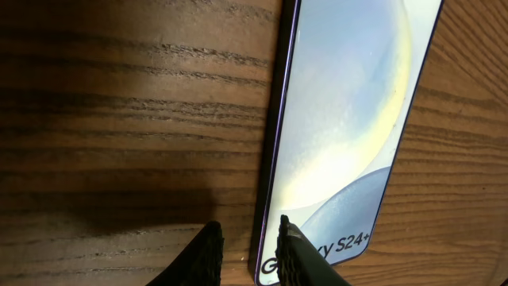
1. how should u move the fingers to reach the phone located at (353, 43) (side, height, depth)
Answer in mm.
right: 38; up: 64; forward: 33
